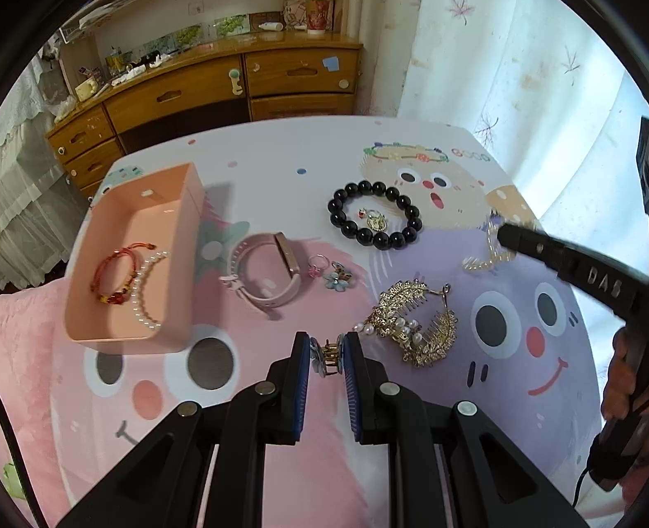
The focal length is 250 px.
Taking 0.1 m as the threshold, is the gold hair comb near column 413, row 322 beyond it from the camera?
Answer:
Yes.
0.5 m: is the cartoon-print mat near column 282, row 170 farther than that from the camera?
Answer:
No.
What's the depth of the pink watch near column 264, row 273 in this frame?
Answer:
About 0.213 m.
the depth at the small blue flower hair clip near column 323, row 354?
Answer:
About 0.129 m.
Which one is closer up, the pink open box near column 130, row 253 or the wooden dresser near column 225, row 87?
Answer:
The pink open box.
